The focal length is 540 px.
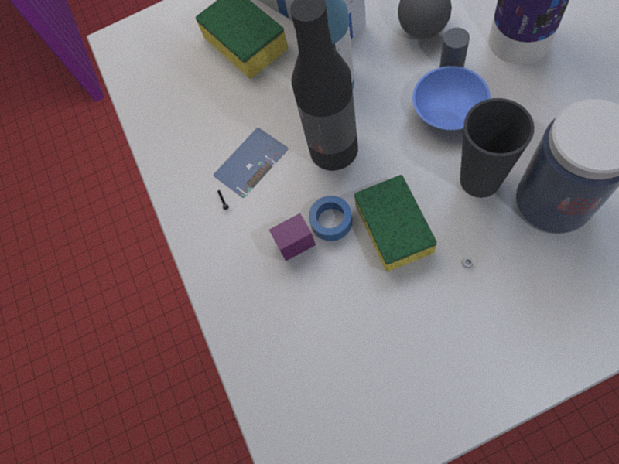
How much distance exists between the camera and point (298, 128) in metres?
0.676

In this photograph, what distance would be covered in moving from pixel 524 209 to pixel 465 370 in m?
0.184

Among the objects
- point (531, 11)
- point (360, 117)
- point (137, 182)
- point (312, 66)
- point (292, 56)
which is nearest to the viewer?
point (312, 66)

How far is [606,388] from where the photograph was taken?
130.9cm

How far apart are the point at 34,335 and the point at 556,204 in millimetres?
1512

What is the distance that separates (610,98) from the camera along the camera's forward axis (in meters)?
0.633

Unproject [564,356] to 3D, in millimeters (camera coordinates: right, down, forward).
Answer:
(254, 125, 534)

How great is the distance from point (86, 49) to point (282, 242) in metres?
1.723

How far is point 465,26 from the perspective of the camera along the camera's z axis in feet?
2.293

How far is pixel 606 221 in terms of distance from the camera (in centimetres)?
57.9

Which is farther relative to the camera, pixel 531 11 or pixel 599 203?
pixel 531 11

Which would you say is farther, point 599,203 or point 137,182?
point 137,182

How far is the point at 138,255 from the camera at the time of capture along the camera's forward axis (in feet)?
5.298

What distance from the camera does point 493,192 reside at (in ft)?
1.961

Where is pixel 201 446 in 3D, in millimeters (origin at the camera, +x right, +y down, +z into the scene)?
(-279, 556, 1386)

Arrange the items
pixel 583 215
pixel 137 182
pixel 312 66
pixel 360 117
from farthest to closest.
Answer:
pixel 137 182 → pixel 360 117 → pixel 583 215 → pixel 312 66

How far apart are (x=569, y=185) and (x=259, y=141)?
0.362 m

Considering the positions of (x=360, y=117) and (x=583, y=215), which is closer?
(x=583, y=215)

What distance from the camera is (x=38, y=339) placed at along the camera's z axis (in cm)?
155.8

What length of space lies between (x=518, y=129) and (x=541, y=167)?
54 millimetres

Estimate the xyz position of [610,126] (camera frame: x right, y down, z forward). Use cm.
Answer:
(26.4, -9.2, 46.9)

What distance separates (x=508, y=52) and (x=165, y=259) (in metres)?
1.196

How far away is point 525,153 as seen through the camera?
2.038 ft
